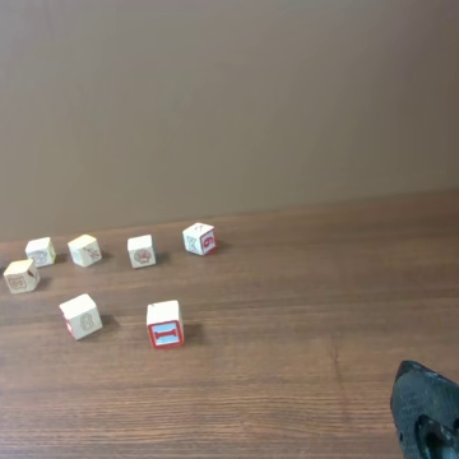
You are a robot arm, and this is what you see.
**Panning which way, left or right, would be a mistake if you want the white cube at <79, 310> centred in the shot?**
Right.

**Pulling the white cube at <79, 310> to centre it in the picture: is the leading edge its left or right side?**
Right.

